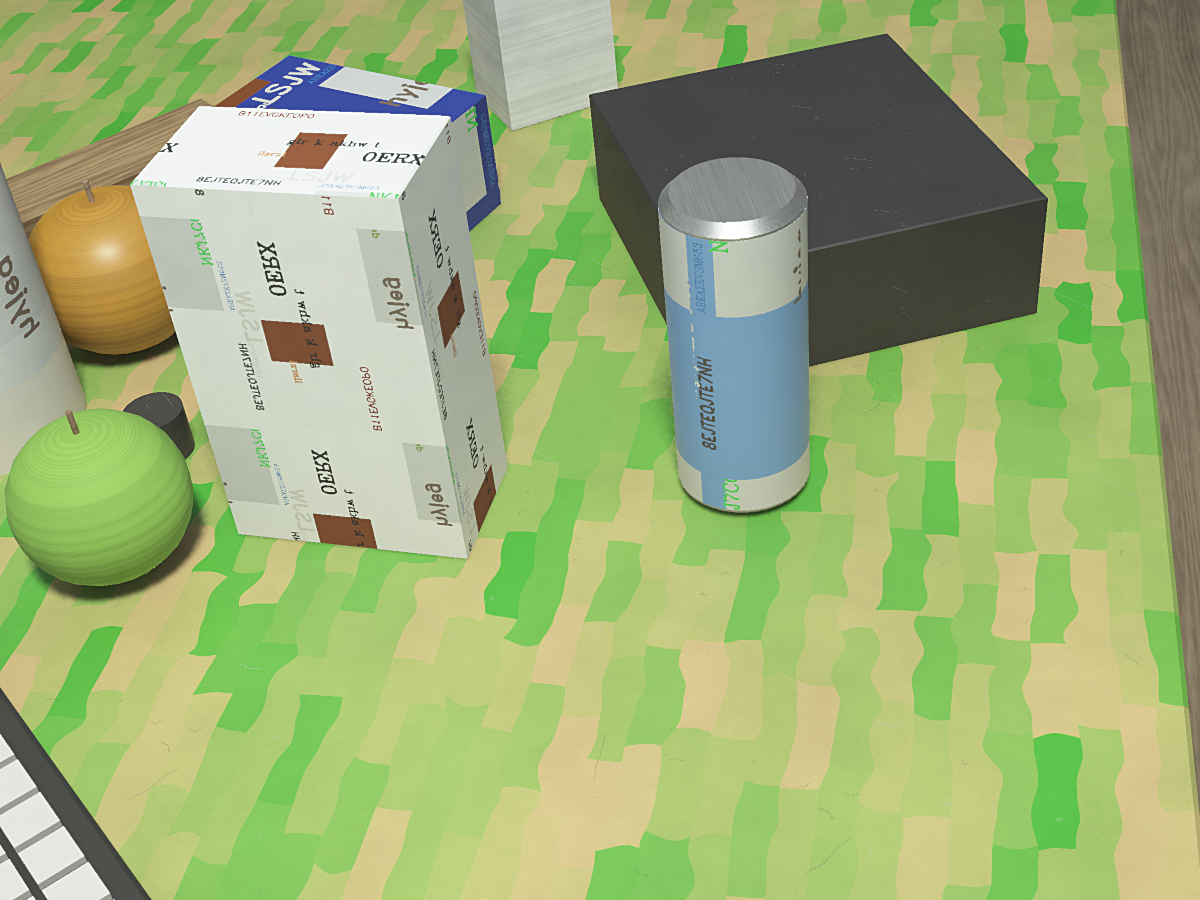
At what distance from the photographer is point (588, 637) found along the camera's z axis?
598 millimetres

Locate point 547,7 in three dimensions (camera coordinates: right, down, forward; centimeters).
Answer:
(-2.8, -23.7, 87.1)

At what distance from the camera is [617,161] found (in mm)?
770

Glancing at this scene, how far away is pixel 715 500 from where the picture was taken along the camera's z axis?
638 millimetres

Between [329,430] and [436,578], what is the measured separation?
0.235 feet

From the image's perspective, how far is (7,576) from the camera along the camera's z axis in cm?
65.3

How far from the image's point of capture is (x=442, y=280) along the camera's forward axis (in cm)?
58.1

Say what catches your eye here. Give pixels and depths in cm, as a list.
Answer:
- box (330, 323): 57.5 cm

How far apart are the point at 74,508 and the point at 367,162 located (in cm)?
17.3

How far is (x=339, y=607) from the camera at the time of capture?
62.2 centimetres

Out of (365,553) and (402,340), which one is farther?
(365,553)

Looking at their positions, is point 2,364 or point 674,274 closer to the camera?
point 674,274

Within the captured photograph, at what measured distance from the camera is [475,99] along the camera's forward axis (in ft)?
2.63

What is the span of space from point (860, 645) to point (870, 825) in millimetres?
79

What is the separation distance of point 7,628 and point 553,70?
434 mm

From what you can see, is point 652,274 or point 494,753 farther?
point 652,274

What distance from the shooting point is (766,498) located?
2.081ft

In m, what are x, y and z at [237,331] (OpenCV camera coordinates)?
(-0.131, -0.043, 0.589)
